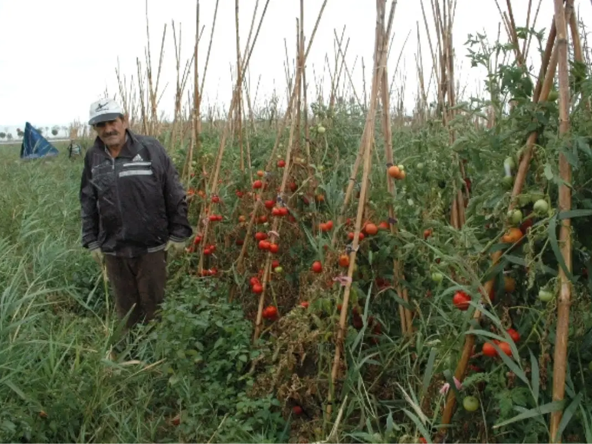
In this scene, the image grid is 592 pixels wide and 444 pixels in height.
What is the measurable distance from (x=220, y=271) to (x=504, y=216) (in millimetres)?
1944

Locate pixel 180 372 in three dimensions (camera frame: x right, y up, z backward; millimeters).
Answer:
(-497, -647, -2655)

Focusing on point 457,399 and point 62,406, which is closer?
point 457,399

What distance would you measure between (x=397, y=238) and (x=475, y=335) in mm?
711

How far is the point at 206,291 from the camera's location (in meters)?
2.93

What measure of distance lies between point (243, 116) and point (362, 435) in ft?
9.16

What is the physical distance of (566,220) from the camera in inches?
58.7

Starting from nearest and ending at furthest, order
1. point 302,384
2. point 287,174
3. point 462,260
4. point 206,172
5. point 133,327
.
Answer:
1. point 462,260
2. point 302,384
3. point 287,174
4. point 133,327
5. point 206,172

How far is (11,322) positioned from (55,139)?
3000cm

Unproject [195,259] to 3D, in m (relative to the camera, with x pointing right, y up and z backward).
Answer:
(-0.60, -0.22, -3.70)

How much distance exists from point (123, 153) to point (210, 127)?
4056 mm

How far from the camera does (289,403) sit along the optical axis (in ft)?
7.88

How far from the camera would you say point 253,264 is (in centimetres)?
317

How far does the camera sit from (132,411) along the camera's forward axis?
2.54 metres

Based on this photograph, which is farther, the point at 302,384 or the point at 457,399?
the point at 302,384

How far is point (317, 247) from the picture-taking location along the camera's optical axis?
275cm

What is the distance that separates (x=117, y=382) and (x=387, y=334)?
1.19 meters

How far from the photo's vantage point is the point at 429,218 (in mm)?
2317

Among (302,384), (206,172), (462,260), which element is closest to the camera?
(462,260)

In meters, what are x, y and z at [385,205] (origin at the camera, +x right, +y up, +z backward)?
(0.34, 0.06, -2.37)

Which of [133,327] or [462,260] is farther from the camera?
[133,327]

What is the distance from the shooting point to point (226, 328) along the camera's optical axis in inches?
109

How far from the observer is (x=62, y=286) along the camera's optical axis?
159 inches
